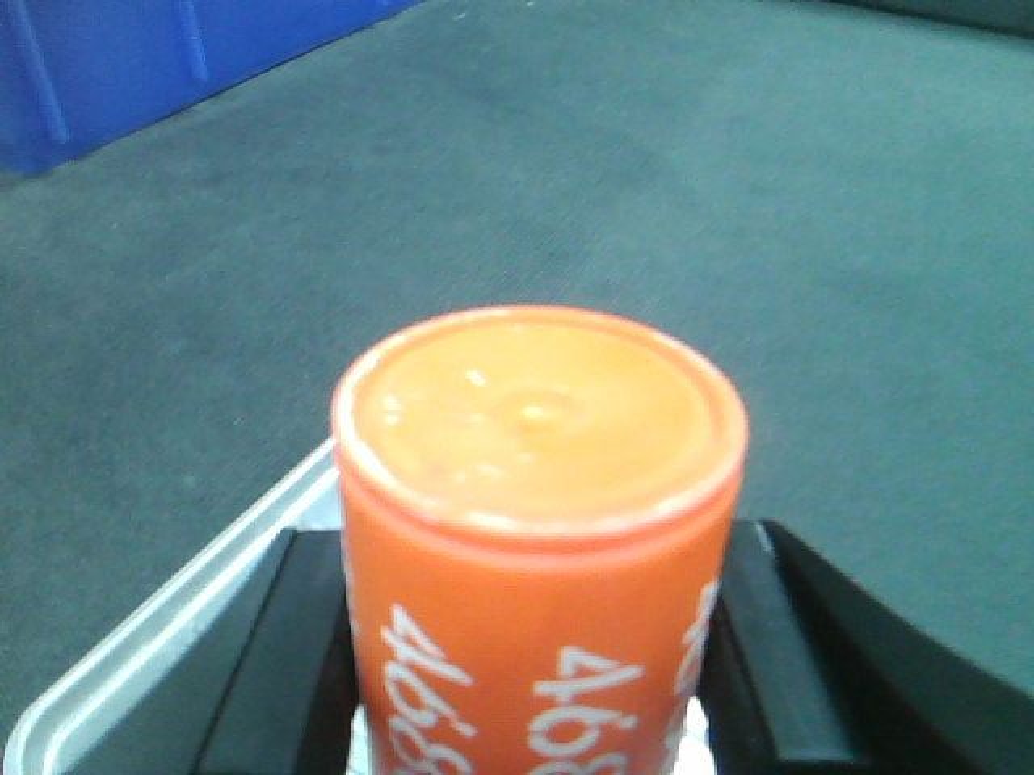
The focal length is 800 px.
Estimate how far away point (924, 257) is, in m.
0.410
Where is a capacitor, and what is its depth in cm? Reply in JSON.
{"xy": [543, 533], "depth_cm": 6.7}
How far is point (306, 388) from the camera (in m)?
0.307
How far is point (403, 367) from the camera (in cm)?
9.0
